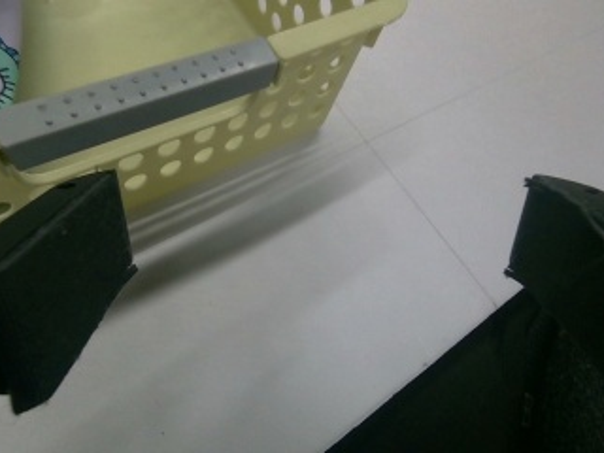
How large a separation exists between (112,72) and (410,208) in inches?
6.59

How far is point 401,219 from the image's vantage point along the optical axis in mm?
207

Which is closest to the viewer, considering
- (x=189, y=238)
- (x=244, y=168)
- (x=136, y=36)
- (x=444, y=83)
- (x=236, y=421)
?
(x=236, y=421)

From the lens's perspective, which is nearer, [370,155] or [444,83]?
[370,155]

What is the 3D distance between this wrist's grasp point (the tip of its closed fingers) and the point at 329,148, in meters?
0.115

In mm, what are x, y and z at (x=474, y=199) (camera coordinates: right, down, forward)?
(94, -15, 224)

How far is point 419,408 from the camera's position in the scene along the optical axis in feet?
0.559

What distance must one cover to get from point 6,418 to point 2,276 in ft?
0.384

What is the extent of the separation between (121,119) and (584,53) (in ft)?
1.117

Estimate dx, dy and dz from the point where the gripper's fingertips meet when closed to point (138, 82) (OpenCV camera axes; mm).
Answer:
(-46, -34, 0)

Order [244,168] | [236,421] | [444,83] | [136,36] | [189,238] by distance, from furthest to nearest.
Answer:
[444,83]
[136,36]
[244,168]
[189,238]
[236,421]

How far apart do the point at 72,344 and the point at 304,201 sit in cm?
13.8

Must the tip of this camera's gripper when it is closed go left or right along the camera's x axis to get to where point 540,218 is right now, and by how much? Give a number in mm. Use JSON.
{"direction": "right", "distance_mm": 46}

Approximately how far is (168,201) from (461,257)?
0.472ft

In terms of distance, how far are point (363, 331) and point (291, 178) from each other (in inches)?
3.15

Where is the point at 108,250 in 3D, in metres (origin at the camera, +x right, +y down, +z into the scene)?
(-0.039, 0.005, 0.082)

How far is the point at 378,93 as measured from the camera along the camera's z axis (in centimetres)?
24.1

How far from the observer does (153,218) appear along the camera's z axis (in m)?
0.178

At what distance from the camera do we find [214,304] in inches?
6.62

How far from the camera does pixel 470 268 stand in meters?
0.205

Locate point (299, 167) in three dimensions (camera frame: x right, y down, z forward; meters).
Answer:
(-0.002, -0.030, 0.207)

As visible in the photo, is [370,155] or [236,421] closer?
[236,421]

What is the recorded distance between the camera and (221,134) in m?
0.164

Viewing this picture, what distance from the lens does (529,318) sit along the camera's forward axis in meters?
0.204

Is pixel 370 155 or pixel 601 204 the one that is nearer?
pixel 601 204

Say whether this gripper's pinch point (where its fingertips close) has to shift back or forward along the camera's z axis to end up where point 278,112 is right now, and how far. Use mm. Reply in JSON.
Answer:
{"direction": "forward", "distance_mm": 67}

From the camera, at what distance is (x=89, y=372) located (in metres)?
0.148
